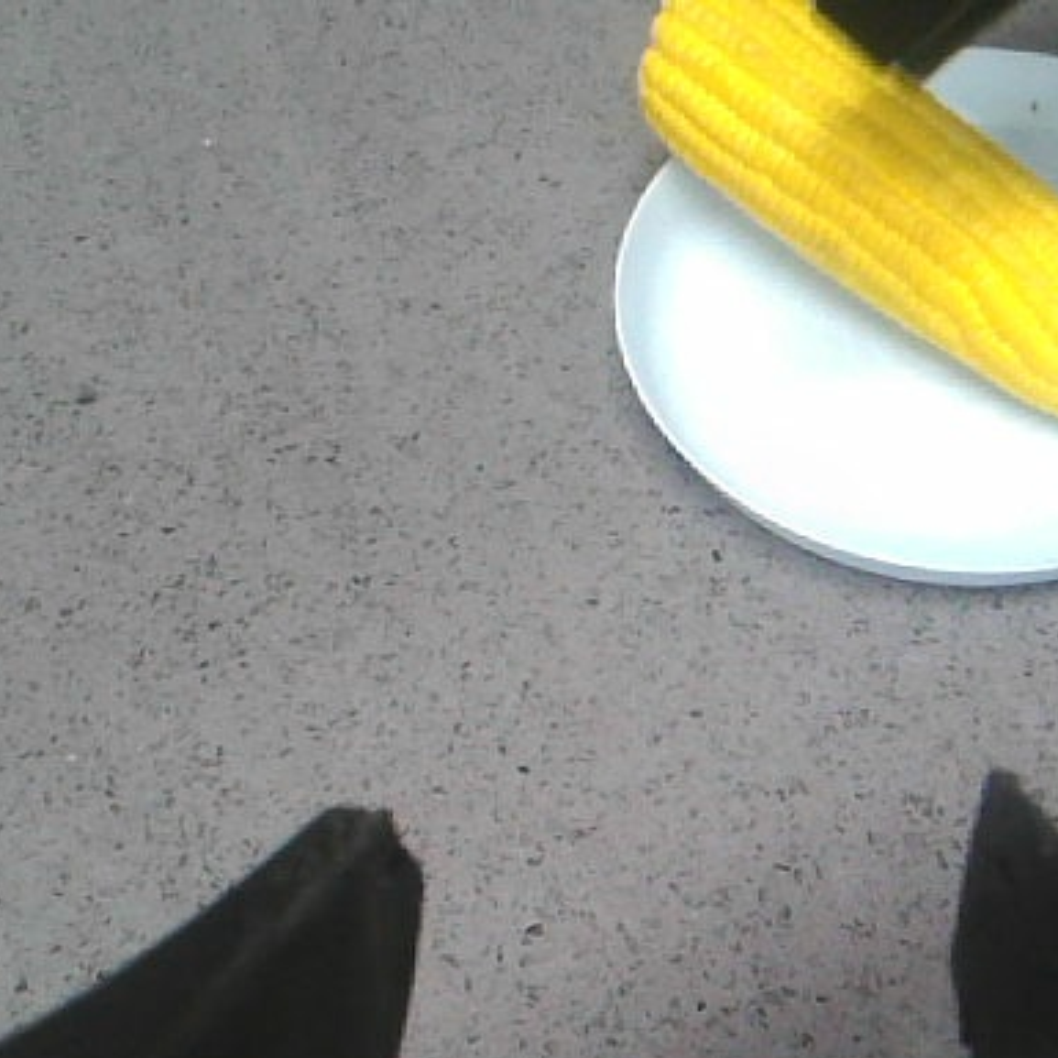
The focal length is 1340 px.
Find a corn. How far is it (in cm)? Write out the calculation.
Pixel: (814, 136)
Edge pixels: (885, 311), (1006, 151)
Apparent span = √((1006 − 885)² + (311 − 151)²) = 201 px
Real span ≈ 4.7 cm
Depth = focal length × real span / apparent span = 1340 × 4.7 / 201 = 31.3 cm
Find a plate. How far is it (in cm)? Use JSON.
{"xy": [845, 432], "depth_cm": 34.6}
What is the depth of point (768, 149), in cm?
34.0
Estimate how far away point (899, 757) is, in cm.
30.3
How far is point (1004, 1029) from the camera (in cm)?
10.8
